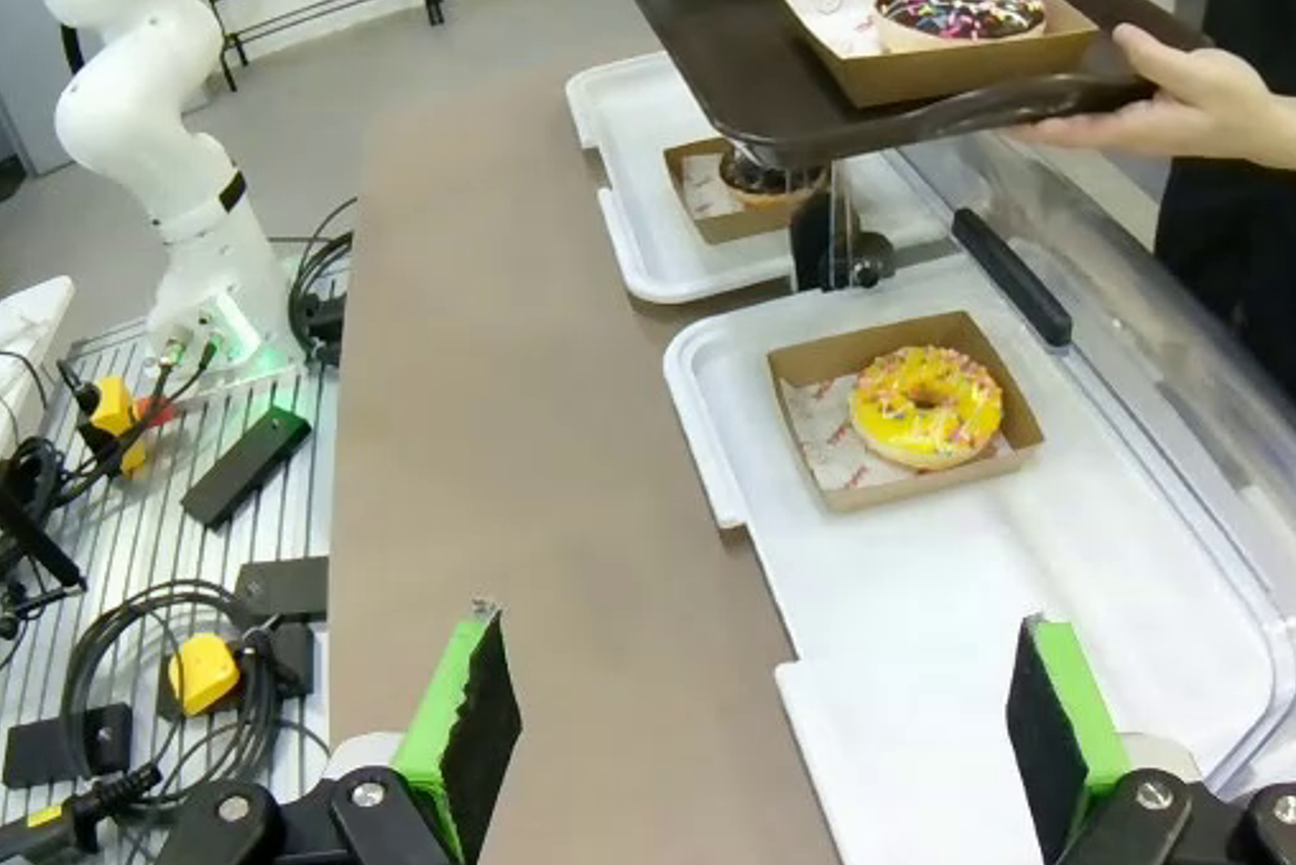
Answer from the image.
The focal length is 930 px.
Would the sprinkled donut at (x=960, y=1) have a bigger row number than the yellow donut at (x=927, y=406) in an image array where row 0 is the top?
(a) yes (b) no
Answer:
(b)
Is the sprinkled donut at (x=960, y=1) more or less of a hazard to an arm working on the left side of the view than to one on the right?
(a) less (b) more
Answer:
(a)
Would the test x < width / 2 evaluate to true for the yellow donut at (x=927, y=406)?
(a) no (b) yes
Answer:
(a)
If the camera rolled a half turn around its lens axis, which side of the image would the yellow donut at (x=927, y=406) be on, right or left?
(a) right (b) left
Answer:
(b)
